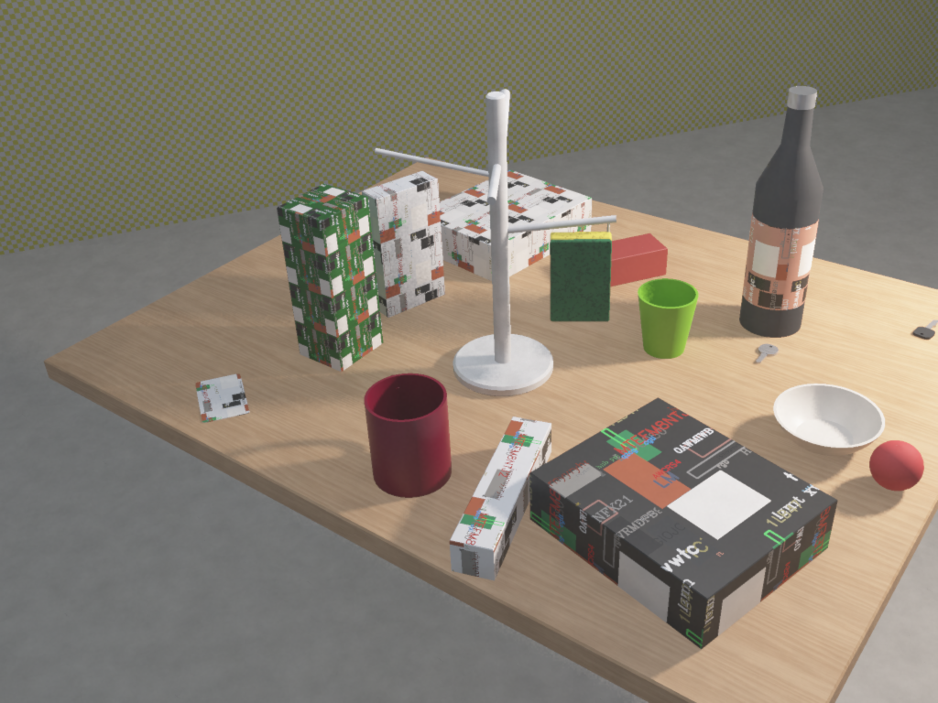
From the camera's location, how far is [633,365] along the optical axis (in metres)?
1.217

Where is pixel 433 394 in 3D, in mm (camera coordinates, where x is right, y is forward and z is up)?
(-37, 1049, -45)

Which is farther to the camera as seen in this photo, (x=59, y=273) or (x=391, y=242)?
(x=59, y=273)

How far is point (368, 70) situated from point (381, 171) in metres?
0.372

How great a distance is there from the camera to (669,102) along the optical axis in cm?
393.3

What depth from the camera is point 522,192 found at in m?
1.508

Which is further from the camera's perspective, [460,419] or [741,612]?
[460,419]

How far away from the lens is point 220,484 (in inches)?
91.98

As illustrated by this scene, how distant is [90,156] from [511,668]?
7.544 feet

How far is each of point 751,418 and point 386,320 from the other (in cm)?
48.3

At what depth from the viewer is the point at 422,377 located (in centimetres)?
104.6

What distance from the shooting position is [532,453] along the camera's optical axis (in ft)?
3.356

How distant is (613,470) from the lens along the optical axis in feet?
3.157

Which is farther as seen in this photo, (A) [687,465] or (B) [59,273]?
(B) [59,273]

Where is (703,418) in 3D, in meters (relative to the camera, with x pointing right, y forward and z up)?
(0.260, 1.124, -0.075)

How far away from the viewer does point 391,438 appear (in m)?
0.995

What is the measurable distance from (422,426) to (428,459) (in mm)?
43
